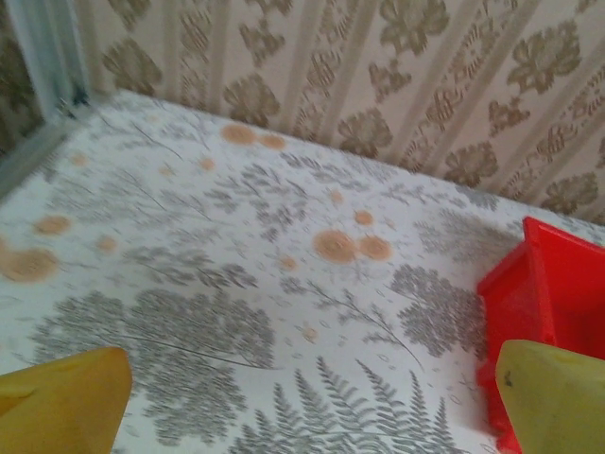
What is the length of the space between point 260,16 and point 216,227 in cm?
21.9

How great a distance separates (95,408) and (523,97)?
459 mm

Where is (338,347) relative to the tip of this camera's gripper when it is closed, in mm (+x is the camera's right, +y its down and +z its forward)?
(24, 57, 187)

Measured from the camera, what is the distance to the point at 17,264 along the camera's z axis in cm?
26.4

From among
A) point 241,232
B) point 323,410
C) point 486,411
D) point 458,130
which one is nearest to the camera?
point 323,410

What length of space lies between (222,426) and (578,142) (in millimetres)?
472

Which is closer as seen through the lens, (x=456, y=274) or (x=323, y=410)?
(x=323, y=410)

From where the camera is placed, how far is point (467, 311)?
33.3 centimetres

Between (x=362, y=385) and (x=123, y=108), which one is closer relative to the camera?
(x=362, y=385)

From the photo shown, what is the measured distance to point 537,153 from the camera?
1.445ft

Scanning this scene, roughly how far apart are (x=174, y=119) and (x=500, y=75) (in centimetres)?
35.7

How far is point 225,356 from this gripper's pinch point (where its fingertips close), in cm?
18.1

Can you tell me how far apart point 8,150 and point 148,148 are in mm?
156

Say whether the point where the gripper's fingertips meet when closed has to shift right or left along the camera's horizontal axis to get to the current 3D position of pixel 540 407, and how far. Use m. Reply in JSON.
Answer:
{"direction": "right", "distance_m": 0.048}

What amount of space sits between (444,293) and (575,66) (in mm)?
265

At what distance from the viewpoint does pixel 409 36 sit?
36.6cm

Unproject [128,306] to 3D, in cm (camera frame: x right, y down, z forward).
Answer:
(-12.7, 5.7, 26.2)

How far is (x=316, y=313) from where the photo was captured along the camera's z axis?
296 mm

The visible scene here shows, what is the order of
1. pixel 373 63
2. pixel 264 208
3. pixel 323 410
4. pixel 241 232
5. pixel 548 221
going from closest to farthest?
pixel 323 410, pixel 241 232, pixel 264 208, pixel 373 63, pixel 548 221

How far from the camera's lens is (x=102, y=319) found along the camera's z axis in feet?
0.829

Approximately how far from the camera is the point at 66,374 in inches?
2.99

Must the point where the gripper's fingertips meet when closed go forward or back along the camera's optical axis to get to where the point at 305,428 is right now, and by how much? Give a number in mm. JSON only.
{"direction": "forward", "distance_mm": 143}

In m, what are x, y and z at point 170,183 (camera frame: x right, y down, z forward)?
(-0.130, -0.043, 0.352)

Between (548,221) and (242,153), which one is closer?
(242,153)

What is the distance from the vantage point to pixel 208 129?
0.422 m

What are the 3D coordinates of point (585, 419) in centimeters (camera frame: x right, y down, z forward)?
(5.0, 3.4, 6.5)

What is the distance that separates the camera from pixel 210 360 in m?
0.251
